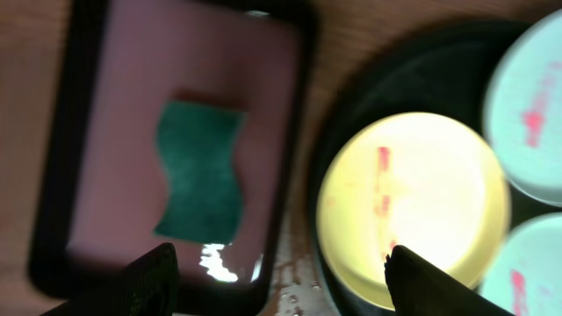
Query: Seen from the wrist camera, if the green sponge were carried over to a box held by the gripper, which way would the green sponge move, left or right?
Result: right
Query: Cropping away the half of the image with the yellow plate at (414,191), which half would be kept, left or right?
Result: left
